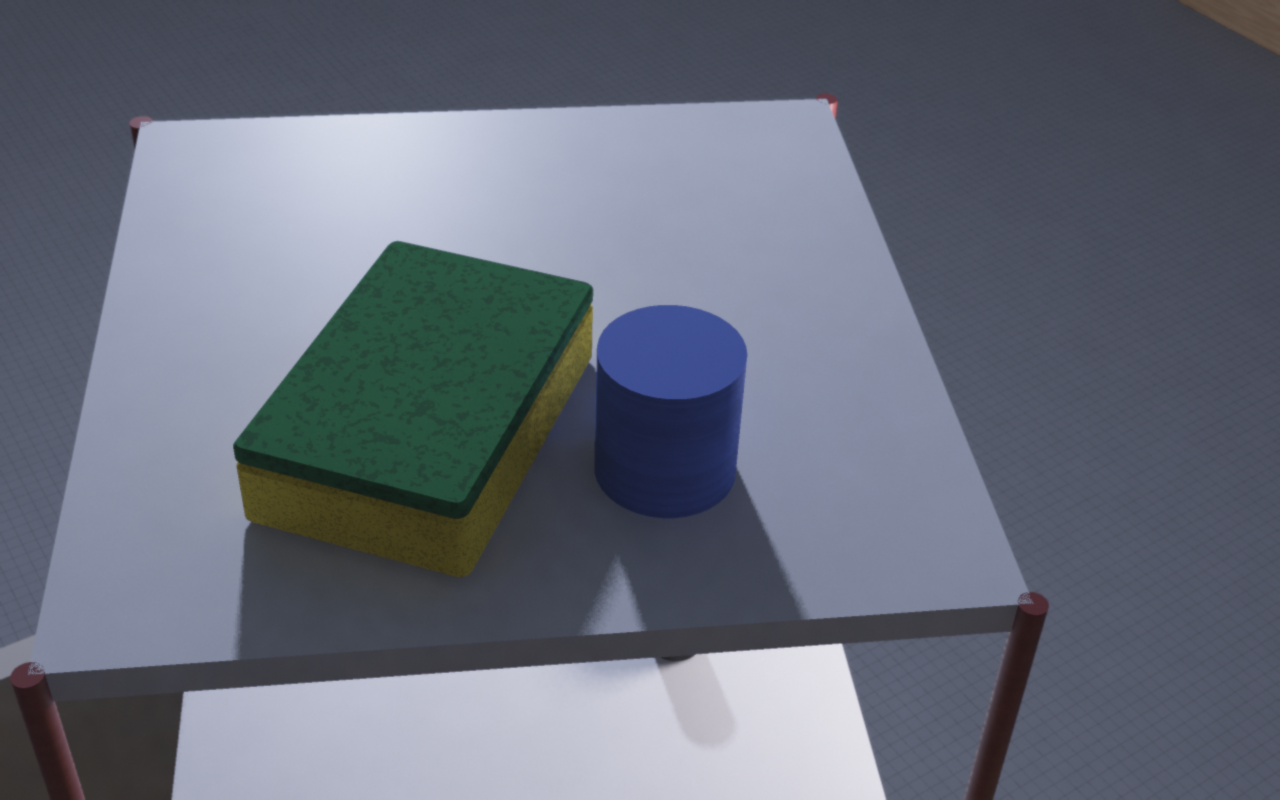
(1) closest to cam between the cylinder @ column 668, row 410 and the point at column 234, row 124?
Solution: cylinder @ column 668, row 410
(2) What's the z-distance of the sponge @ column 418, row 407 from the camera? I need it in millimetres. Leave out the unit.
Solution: 452
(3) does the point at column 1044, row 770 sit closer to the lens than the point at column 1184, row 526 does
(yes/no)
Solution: yes
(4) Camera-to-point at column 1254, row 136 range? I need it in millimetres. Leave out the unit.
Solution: 2989
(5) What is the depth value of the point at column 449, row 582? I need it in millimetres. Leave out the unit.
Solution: 442
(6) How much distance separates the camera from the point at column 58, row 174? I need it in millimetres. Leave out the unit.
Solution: 2761
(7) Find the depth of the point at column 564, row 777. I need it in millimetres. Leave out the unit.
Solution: 616
